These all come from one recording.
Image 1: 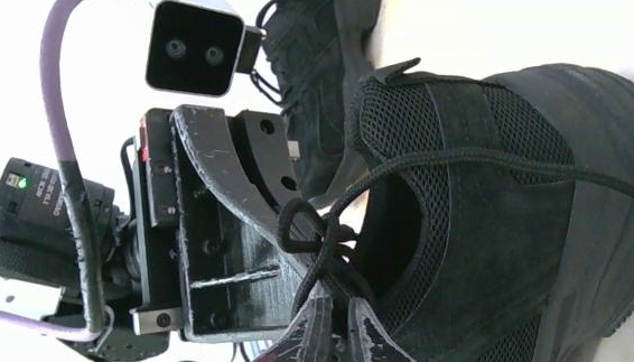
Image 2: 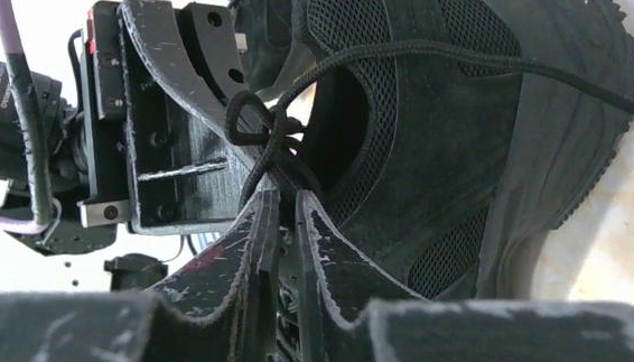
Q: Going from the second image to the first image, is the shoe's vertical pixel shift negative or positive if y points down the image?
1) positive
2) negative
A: 1
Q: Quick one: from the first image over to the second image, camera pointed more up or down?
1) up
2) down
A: 2
